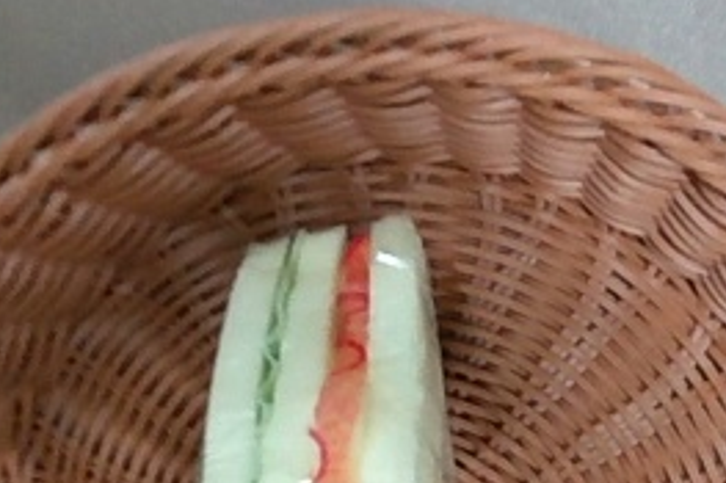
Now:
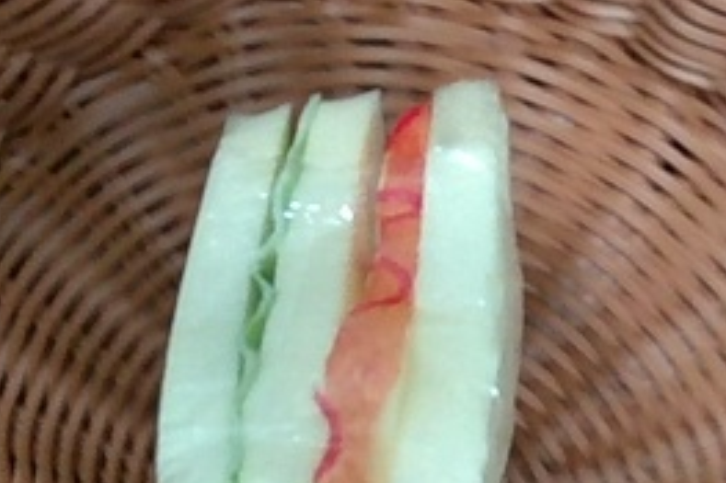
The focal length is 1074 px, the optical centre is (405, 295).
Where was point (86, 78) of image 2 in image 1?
[177, 227]
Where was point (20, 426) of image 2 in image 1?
out of view
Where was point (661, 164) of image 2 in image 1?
[606, 291]
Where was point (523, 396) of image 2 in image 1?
[498, 462]
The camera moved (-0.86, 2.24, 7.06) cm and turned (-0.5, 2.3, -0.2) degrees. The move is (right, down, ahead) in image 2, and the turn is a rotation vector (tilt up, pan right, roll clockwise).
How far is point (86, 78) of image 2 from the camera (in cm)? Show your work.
Match in image 1: (177, 227)
Lens distortion: small
Without the rotation = (177, 227) rotated by (0.5, -2.3, 0.2) degrees = (132, 216)
Parallax in y = 216 - 78 = 138 px
Pixels from centre = 216 - 295 = -79 px
Depth = (focal length × move down - pixels from centre × move ahead) / parallax = (1074 × 2.24 - (-79) × 7.06) / 138 = (2405.76 - (-557.74)) / 138 = 2963.5 / 138 = 21.5 cm
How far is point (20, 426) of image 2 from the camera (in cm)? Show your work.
Match in image 1: out of view, so can't triangulate
Depth ≈ 22.9 cm
